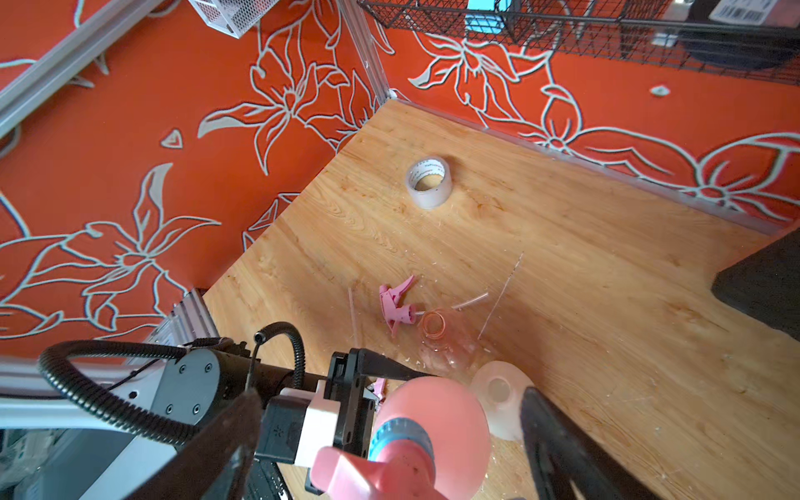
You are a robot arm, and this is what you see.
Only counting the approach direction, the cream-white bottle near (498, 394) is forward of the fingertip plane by 12.6 cm.
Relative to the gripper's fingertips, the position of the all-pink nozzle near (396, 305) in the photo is higher.
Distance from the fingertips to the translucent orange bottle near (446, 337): 27.1 cm.
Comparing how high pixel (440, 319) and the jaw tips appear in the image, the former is higher.
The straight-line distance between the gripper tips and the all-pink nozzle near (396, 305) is 41.1 cm.
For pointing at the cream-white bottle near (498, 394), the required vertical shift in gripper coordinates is down.
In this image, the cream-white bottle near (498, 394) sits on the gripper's right.
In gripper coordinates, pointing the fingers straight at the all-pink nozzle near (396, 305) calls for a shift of 0.5 cm right and 22.9 cm down.
